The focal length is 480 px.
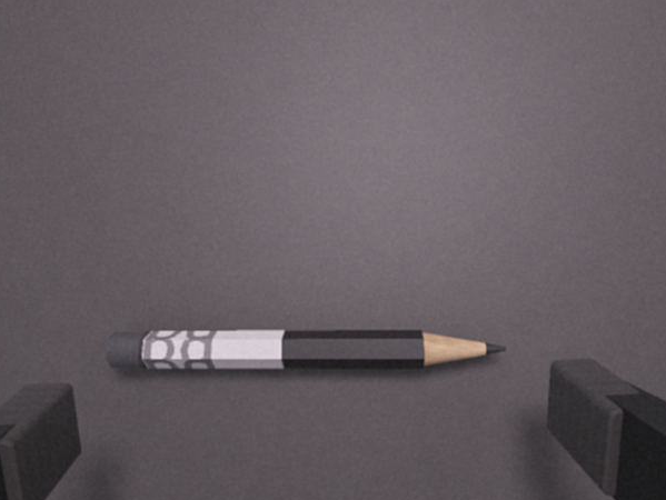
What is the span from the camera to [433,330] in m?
0.130

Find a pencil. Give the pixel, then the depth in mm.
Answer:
[288, 349], 123 mm

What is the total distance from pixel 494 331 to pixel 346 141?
2.73 inches

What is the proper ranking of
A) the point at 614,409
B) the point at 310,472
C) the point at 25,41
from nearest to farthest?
the point at 614,409, the point at 310,472, the point at 25,41

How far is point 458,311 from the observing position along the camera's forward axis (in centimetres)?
13.1

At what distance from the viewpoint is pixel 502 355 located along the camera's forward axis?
12.8cm

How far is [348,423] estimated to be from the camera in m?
0.127

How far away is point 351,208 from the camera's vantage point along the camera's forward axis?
0.140m

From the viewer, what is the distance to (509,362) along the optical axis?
0.127 metres

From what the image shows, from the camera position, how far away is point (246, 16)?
0.157 meters

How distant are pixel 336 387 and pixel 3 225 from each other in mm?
113

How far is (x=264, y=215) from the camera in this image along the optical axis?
0.141m

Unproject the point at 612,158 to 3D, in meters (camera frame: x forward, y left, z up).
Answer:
(0.138, -0.080, 0.026)

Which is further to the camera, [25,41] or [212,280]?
[25,41]

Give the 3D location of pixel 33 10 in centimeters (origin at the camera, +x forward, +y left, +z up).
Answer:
(16.4, 10.4, 8.3)
